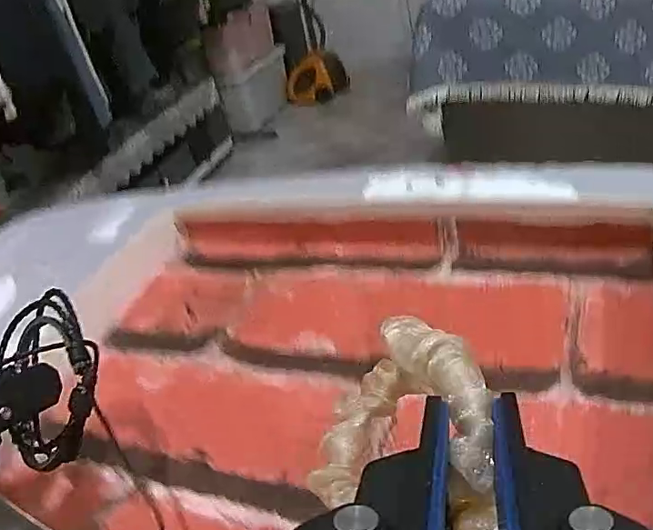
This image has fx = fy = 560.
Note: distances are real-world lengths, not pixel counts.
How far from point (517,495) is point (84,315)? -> 31.6cm
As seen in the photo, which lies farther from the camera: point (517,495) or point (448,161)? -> point (448,161)
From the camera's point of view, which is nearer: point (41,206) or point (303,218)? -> point (303,218)
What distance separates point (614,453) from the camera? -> 18.2cm
